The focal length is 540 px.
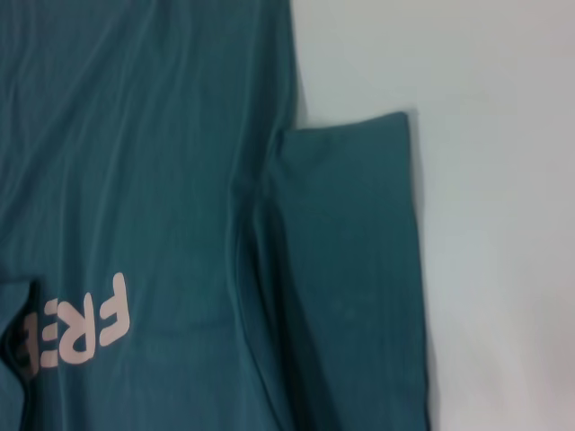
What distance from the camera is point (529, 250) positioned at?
241mm

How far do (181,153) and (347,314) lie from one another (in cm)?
17.9

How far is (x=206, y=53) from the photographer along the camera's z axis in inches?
15.77

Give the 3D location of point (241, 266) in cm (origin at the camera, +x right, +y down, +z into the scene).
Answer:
(-3.0, 2.9, 32.0)

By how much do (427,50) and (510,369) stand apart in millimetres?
168

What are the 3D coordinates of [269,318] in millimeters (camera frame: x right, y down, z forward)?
(-13, 56, 305)

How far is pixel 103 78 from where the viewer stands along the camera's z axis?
47.5 cm

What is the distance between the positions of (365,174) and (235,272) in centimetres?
9.6

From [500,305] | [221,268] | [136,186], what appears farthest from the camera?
[136,186]

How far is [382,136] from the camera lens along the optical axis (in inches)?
11.66

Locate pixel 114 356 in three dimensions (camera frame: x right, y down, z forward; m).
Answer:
(-0.123, 0.096, 0.379)

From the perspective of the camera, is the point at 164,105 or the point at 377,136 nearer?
the point at 377,136

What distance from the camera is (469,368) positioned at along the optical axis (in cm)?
24.6

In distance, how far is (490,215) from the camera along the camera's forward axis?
0.254 meters

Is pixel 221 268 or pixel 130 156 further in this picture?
pixel 130 156

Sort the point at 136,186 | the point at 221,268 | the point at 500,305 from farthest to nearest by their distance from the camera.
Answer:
the point at 136,186
the point at 221,268
the point at 500,305

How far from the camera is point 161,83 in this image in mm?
424

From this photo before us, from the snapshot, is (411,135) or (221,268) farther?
(221,268)

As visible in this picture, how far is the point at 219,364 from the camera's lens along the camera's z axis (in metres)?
0.321

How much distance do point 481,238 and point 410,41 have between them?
120 mm

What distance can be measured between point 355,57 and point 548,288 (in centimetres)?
16.9

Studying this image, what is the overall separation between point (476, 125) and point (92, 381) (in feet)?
1.001

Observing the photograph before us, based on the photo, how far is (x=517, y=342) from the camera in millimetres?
236
